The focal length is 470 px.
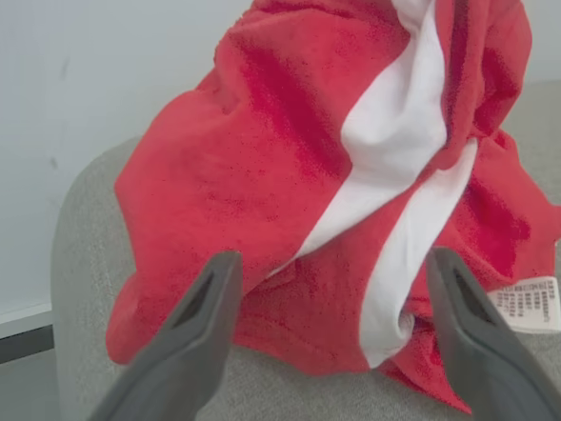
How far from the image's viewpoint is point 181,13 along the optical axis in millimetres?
461

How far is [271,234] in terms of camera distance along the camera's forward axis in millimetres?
144

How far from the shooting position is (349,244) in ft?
0.47

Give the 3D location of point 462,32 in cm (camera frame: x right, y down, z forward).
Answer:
(4.9, -4.8, 12.5)

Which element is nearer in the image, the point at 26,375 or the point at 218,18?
the point at 218,18

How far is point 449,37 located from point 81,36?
1.295 ft

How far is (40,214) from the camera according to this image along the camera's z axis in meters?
0.52

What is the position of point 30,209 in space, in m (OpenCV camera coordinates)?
(-0.248, 0.000, 0.510)

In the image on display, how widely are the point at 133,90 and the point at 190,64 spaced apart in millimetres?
59

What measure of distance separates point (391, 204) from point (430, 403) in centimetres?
7.4

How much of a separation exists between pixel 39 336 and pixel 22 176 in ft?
0.67

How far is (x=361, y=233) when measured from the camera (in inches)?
5.59

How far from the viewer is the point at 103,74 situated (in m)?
0.47

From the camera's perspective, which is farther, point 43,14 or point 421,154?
point 43,14

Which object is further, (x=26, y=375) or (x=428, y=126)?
(x=26, y=375)

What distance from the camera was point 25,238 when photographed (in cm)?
52.6

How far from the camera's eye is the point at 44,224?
524 mm

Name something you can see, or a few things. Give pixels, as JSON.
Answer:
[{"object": "small white label", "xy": [527, 302]}]
